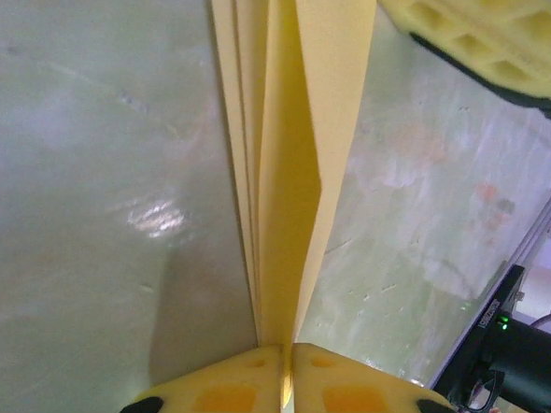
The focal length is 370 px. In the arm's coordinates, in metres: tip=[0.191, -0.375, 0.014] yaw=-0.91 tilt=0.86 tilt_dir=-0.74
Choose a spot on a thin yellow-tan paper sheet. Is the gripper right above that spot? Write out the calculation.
Thin yellow-tan paper sheet: pixel (293, 168)
Spot straight below the gripper: (288, 338)
Error right in the picture: about -0.003 m
Error up in the picture: about 0.045 m
Picture right, in the arm's axes = (cos(yaw), sin(yaw)) = (cos(-0.91), sin(-0.91)) = (0.614, -0.790)
Picture up, in the arm's axes = (-sin(yaw), cos(yaw)) = (0.790, 0.614)
Move = error right * picture right + error up * picture up = -0.003 * (0.614, -0.790) + 0.045 * (0.790, 0.614) = (0.034, 0.030) m
Target = tip + move = (0.191, -0.375) + (0.034, 0.030) = (0.225, -0.345) m
Length of the move = sqrt(0.034^2 + 0.030^2) = 0.045 m
Lined up (within 0.02 m)? 0.045 >= 0.02, so no
